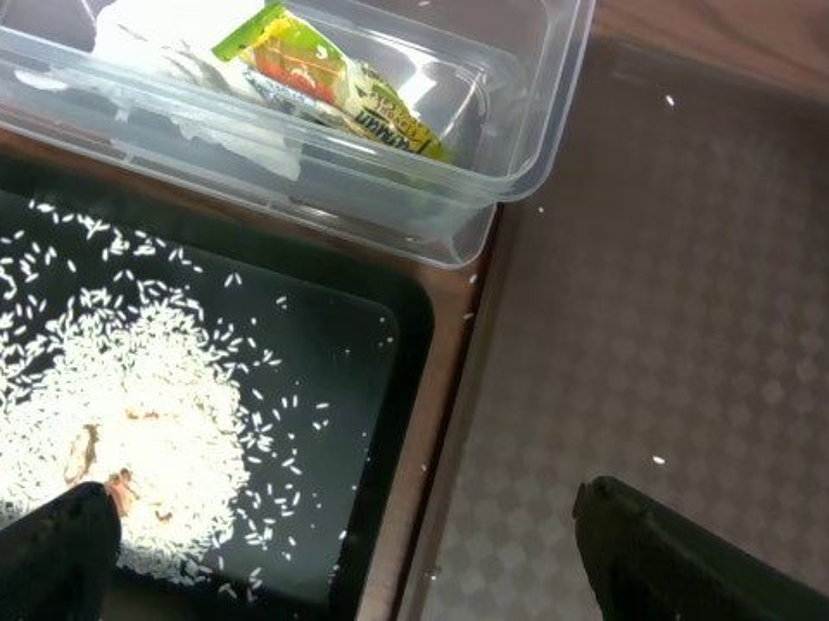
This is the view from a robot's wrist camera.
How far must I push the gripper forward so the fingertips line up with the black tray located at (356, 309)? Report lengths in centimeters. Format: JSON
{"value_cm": 20.7}
